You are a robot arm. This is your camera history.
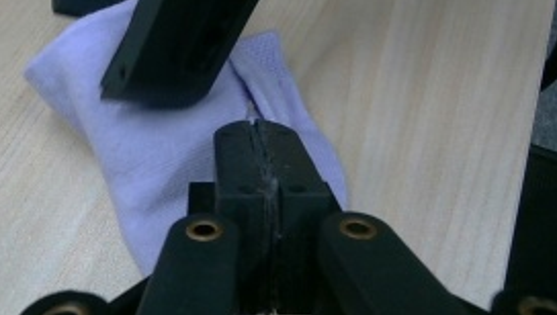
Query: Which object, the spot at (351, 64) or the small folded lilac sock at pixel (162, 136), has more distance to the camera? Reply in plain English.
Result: The spot at (351, 64), it's more distant.
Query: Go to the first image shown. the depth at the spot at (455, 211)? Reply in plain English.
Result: The spot at (455, 211) sits about 136 millimeters away.
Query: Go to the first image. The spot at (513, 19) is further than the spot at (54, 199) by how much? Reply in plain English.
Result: It's 42 millimeters deeper.
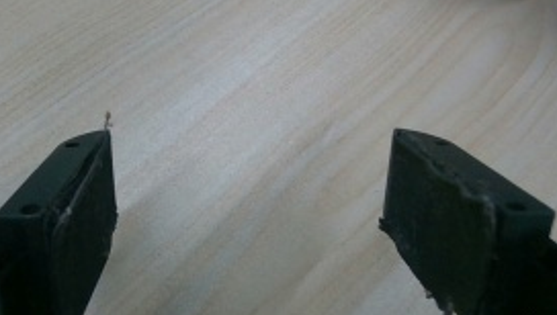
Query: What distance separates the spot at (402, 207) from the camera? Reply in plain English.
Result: Around 93 millimeters.
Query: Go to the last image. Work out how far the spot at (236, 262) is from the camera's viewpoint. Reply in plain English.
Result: I'd say 117 millimeters.
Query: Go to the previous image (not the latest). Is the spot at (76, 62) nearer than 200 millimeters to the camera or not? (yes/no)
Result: Yes.
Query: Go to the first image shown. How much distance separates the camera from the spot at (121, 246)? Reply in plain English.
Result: Roughly 121 millimeters.
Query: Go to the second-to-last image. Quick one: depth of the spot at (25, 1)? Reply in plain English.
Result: The camera is 150 millimeters from the spot at (25, 1).
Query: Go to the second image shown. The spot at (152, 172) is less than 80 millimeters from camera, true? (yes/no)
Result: No.
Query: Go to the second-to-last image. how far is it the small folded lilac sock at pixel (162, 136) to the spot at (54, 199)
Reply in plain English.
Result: The distance is about 42 millimeters.
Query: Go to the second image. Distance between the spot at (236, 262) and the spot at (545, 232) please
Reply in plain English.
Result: Roughly 70 millimeters in a straight line.
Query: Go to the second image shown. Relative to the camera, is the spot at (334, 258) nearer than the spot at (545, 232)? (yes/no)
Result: No.
